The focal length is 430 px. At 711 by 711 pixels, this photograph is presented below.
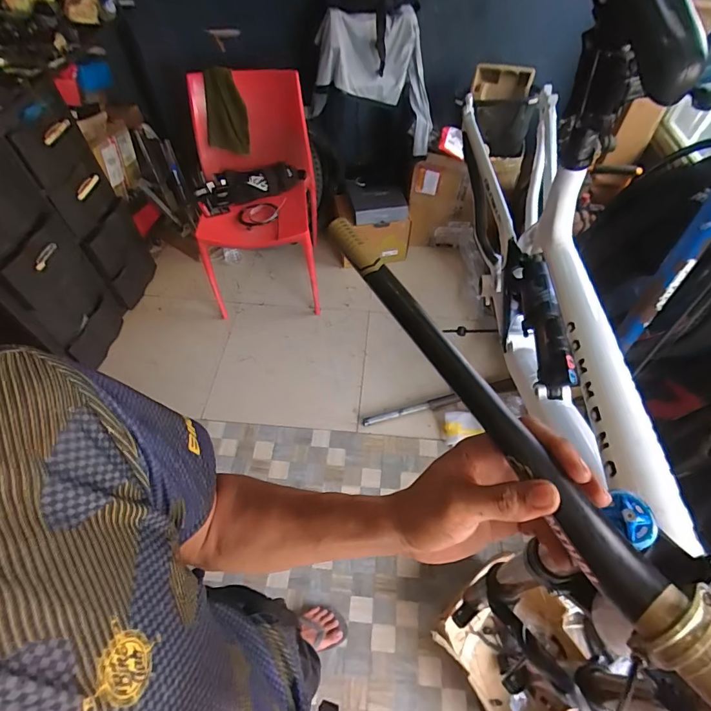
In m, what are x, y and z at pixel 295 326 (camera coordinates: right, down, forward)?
(-0.259, -0.127, 1.851)

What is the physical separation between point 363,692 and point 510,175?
1.890 m

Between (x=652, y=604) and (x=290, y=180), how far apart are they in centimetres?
168.2

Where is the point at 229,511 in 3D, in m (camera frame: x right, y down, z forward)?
(-0.118, 0.146, 0.399)

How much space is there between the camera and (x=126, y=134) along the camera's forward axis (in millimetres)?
1782

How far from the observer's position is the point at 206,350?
1.802 meters

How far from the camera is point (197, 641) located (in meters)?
0.256

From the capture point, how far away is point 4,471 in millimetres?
194

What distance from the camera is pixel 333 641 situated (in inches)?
46.94

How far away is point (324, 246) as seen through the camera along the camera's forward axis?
7.184ft

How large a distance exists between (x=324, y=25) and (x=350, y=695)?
6.398ft

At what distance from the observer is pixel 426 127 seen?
66.78 inches

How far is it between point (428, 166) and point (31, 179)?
138.3 cm

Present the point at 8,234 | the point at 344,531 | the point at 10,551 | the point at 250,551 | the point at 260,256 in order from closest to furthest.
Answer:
the point at 10,551 < the point at 344,531 < the point at 250,551 < the point at 8,234 < the point at 260,256

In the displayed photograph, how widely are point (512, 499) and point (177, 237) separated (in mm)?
2190

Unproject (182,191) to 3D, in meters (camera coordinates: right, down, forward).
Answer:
(-0.796, -0.752, 1.962)

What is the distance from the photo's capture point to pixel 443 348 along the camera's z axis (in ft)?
1.019

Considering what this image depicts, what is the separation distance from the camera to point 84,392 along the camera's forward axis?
0.238m

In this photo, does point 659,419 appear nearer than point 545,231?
No

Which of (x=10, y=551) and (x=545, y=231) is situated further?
(x=545, y=231)

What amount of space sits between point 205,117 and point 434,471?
1.858 metres

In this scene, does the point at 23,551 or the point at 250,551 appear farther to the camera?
the point at 250,551

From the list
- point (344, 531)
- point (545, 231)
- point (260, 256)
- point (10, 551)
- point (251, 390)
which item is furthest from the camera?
point (260, 256)
